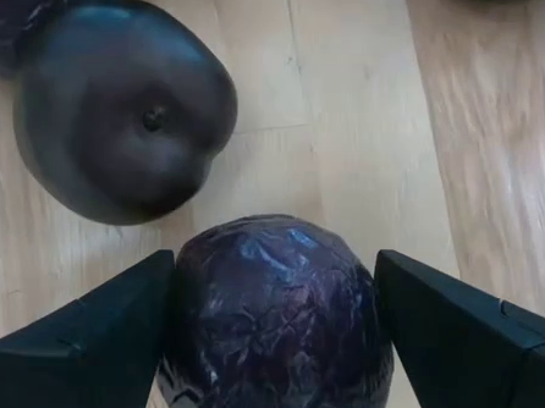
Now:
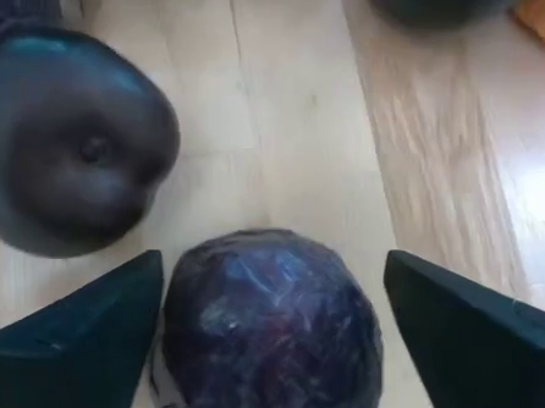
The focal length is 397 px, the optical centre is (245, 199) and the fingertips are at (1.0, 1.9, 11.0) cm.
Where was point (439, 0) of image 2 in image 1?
out of view
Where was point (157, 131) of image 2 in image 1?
[217, 99]
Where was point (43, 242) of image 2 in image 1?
[102, 210]
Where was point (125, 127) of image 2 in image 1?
[187, 95]
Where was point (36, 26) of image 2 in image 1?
out of view
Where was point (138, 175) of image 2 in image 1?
[197, 144]
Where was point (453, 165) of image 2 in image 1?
[514, 144]
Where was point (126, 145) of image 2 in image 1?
[187, 114]
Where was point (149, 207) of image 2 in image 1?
[205, 178]
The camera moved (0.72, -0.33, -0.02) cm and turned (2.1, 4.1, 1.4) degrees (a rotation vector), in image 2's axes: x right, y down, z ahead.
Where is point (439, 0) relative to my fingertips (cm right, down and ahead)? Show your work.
Match in image 1: out of view, so can't triangulate
Estimated depth: about 12.4 cm
Right of the camera = (x - centre x) * depth / focal length = (439 - 245) * 12.4 / 397 = 6.1 cm
Down from the camera = (y - centre y) * depth / focal length = (0 - 199) * 12.4 / 397 = -6.2 cm
Offset = (right, down, depth) - fingertips = (6.1, -6.2, 12.4) - (1.0, 1.9, 11.0) = (5.1, -8.1, 1.4) cm
Is that point where the fingertips would close? no
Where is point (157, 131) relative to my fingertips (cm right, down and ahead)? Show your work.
Match in image 1: (217, 99)
Lens distortion: small
Without the rotation = (217, 99) rotated by (-2.1, -4.1, -1.4) degrees = (186, 115)
Parallax in x = 186 - 157 = 29 px
Pixels from centre = 186 - 245 = -59 px
Depth = (focal length * move right - pixels from centre * move ahead) / parallax = (397 * 0.72 - (-59) * (-0.02)) / 29 = (285.84 - 1.18) / 29 = 284.66 / 29 = 9.8 cm
Right of the camera = (x - centre x) * depth / focal length = (157 - 245) * 9.8 / 397 = -2.2 cm
Down from the camera = (y - centre y) * depth / focal length = (131 - 199) * 9.8 / 397 = -1.7 cm
Offset = (right, down, depth) - fingertips = (-2.2, -1.7, 9.8) - (1.0, 1.9, 11.0) = (-3.2, -3.6, -1.2) cm
Is that point where the fingertips would close? no
